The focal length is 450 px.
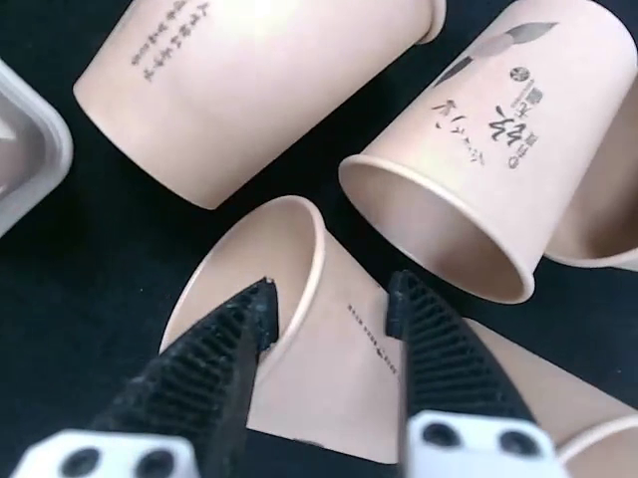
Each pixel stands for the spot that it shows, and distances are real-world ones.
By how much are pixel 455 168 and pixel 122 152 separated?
0.118 metres

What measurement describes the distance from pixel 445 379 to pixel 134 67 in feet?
0.343

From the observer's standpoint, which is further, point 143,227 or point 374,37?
point 143,227

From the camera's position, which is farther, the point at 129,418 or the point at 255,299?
the point at 255,299

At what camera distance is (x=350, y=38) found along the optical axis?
0.119m

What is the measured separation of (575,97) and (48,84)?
17.5cm

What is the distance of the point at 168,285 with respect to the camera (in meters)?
0.179

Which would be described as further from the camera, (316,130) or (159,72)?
(316,130)

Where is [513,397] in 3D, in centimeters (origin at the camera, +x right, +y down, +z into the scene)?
(3.8, 3.1, 8.6)

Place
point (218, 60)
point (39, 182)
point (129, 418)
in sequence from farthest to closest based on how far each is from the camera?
point (39, 182) → point (218, 60) → point (129, 418)

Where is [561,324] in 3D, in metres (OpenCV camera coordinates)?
(0.120, 0.044, 0.221)

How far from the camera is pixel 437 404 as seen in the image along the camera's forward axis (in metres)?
0.086

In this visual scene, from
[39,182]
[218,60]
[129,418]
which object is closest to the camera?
[129,418]

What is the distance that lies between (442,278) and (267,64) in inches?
4.48

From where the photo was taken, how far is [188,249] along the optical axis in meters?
0.179

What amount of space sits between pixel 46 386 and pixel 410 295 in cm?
14.8

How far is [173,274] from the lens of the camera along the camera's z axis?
179 mm

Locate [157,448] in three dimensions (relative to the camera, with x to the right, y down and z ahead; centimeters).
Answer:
(-2.6, 3.6, 7.5)

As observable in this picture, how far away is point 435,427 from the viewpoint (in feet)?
0.254

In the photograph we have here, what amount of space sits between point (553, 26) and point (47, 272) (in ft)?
0.650

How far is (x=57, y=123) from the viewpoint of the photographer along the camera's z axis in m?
0.160

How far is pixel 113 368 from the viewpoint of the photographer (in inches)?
7.11

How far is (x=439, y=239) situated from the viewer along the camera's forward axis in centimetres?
19.0
